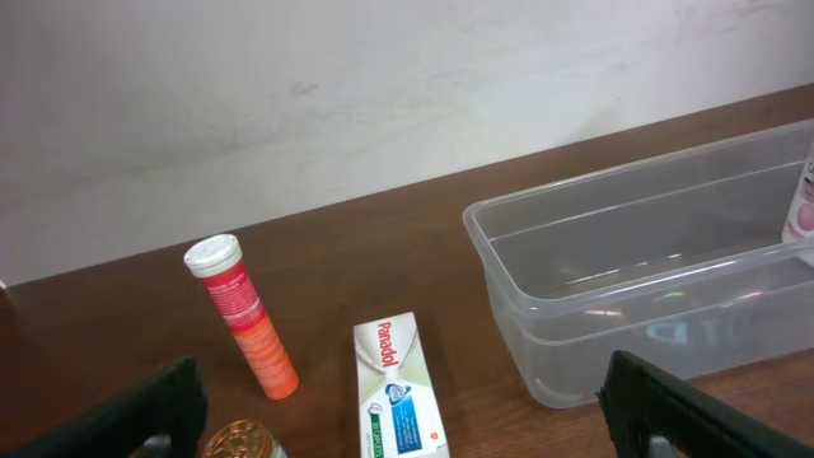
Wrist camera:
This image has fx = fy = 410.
What horizontal direction, left or right, takes the white cap located at x=213, y=255 to the white Panadol box located at x=400, y=417 in this picture?
Right.
In this photo, would you say the white Panadol box located at x=400, y=417 is down or up from the white cap located at x=213, y=255?
Down.
would the gripper's fingertips end up beyond the white Panadol box located at x=400, y=417 after going 24cm forward? (yes/no)
Yes.
